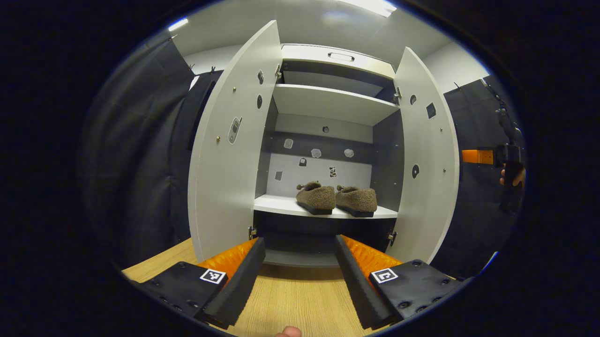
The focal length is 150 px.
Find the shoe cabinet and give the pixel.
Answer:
[335,56]

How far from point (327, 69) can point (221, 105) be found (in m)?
0.561

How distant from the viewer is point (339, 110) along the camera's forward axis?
0.598 m

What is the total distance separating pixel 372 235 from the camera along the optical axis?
1.826 feet

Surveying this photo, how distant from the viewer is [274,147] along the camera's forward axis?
27.46 inches

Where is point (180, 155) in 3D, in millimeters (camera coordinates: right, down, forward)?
(-816, -117, 790)

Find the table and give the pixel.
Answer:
[290,299]

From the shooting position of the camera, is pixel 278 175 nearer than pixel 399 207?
No

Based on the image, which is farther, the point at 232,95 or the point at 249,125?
the point at 249,125

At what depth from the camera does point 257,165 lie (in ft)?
1.345

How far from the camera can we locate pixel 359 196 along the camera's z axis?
382mm

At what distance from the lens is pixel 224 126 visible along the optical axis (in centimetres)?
19.4

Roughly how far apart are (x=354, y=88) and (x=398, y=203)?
62.6 centimetres

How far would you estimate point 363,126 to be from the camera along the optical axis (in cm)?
69.9

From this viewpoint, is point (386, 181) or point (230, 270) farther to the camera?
point (386, 181)

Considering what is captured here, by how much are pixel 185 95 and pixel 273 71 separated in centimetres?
96.5

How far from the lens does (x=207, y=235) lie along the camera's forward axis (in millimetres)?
163

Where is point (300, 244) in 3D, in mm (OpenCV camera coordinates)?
(6, 373, 597)

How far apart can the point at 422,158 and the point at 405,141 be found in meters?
0.123
